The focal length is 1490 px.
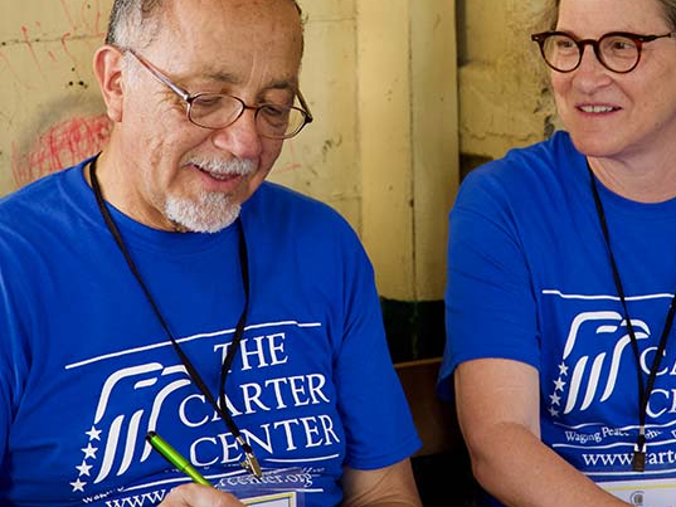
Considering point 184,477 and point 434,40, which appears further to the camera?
point 434,40

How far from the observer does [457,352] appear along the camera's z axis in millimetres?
2666

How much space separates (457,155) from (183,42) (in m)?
1.12

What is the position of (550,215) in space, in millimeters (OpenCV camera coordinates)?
(392, -70, 2731)

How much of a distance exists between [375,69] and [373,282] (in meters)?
0.68

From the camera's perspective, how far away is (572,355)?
265cm

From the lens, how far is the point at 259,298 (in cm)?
239

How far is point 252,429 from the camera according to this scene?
233 cm

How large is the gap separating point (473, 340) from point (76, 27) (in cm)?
92

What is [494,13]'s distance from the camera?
3.10 metres

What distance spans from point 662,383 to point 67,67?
1220 millimetres

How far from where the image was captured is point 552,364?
2.66m

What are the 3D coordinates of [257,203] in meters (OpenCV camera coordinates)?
(-0.13, -0.08, 2.49)

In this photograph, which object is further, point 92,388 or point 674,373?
point 674,373

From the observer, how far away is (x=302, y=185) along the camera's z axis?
306cm

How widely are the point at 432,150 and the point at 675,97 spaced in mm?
565

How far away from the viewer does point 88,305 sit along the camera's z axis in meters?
2.23

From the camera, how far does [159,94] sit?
220 centimetres

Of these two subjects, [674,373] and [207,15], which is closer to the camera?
[207,15]

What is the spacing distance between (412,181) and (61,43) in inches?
31.9

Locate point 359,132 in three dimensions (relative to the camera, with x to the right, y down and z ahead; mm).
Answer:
(45, -254, 3127)
